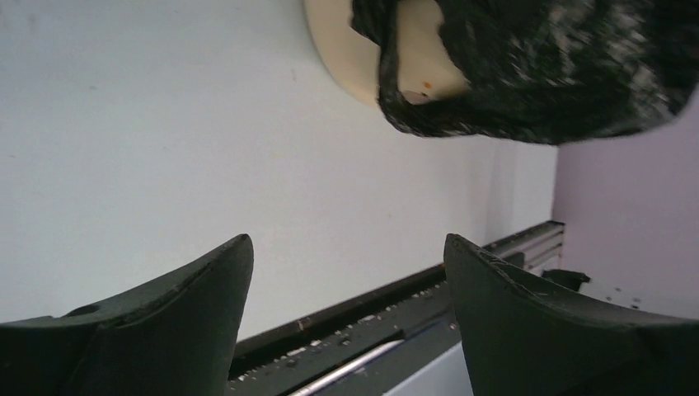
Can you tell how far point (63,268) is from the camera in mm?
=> Point (63,268) sits about 229 mm away.
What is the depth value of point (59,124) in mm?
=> That's 218 mm.
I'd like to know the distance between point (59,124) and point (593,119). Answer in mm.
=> The distance is about 312 mm.
